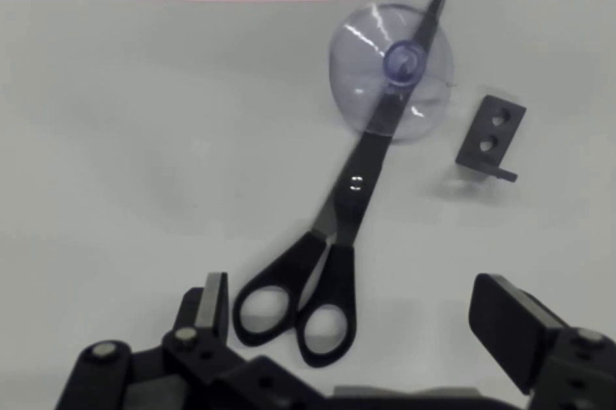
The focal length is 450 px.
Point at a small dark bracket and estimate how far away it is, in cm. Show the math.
Position in the image: (491, 133)
Edges: (484, 173), (510, 101)
Span in the image = sqrt((510 - 484)^2 + (173 - 101)^2) = 77 px
Physical span: about 2.8 cm
Depth = focal length * physical span / span in the image = 450 * 2.8 / 77 = 16.4 cm
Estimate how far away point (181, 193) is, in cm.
17.0
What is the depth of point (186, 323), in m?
0.121
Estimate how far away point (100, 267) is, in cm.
17.7
